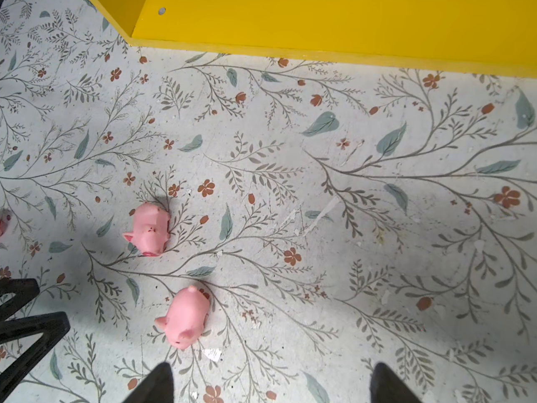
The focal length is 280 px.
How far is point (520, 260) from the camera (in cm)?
19.2
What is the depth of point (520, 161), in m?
0.205
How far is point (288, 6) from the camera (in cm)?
28.0
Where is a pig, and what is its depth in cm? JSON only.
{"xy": [185, 318], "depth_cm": 22.0}
